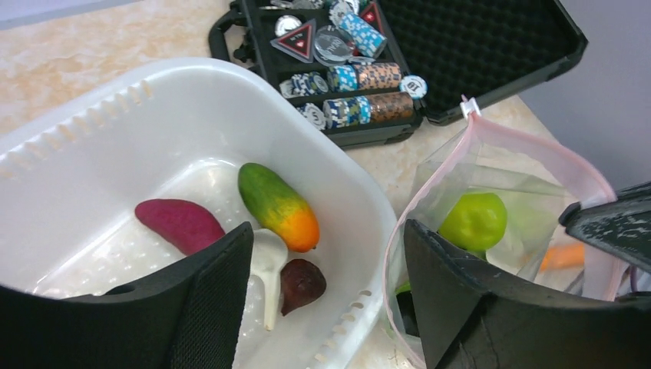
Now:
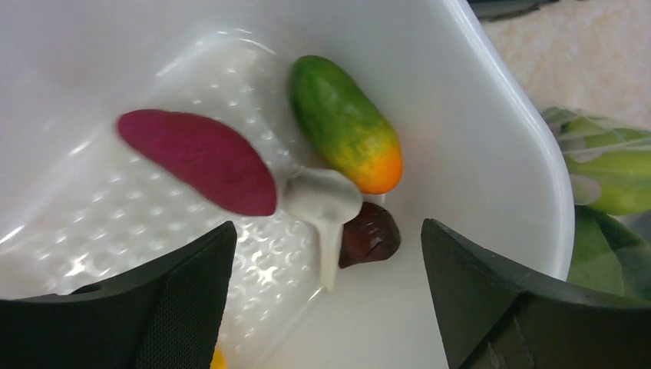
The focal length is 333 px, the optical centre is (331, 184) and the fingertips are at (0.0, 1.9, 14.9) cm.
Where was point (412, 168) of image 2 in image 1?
[327, 235]
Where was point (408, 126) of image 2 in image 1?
[314, 201]
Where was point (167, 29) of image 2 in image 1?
[170, 159]
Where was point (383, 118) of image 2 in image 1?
[298, 195]
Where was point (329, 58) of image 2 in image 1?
[260, 163]
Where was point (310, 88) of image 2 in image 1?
[248, 179]
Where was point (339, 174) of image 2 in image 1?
[269, 230]
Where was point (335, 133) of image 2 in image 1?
[263, 203]
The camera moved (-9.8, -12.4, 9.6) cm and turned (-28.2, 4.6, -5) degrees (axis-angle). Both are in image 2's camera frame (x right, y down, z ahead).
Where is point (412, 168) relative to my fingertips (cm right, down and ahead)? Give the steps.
Same point in image 1: (327, 235)
Lens distortion: small
With the camera's turn undone = (327, 235) rotated by (28.2, -4.6, 5) degrees = (302, 64)
Disparity in x = 302 - 412 = -110 px
Pixels from centre = 302 - 331 = -29 px
Depth = (focal length * move right - pixels from centre * move ahead) / disparity = (333 * (-9.8) - (-29) * 9.6) / (-110) = (-3263.4 - (-278.4)) / (-110) = -2985 / (-110) = 27.1 cm
Right of the camera = (x - centre x) * depth / focal length = (412 - 331) * 27.1 / 333 = 6.6 cm
Down from the camera = (y - centre y) * depth / focal length = (168 - 184) * 27.1 / 333 = -1.3 cm
From the fingertips = (right, down, depth) - fingertips = (6.6, -1.3, 27.1) - (0.0, 1.9, 14.9) = (6.6, -3.2, 12.2) cm
If I closed now, would that point be between the fingertips? no
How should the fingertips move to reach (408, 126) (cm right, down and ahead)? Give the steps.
Same point in image 1: (314, 201)
Lens distortion: small
With the camera's turn undone = (314, 201) rotated by (28.2, -4.6, 5) degrees = (289, 23)
Disparity in x = 289 - 408 = -119 px
Pixels from centre = 289 - 331 = -42 px
Depth = (focal length * move right - pixels from centre * move ahead) / disparity = (333 * (-9.8) - (-42) * 9.6) / (-119) = (-3263.4 - (-403.2)) / (-119) = -2860.2 / (-119) = 24.0 cm
Right of the camera = (x - centre x) * depth / focal length = (408 - 331) * 24.0 / 333 = 5.5 cm
Down from the camera = (y - centre y) * depth / focal length = (126 - 184) * 24.0 / 333 = -4.2 cm
From the fingertips = (right, down, depth) - fingertips = (5.5, -4.2, 24.0) - (0.0, 1.9, 14.9) = (5.5, -6.1, 9.1) cm
If I closed now, would that point be between the fingertips? no
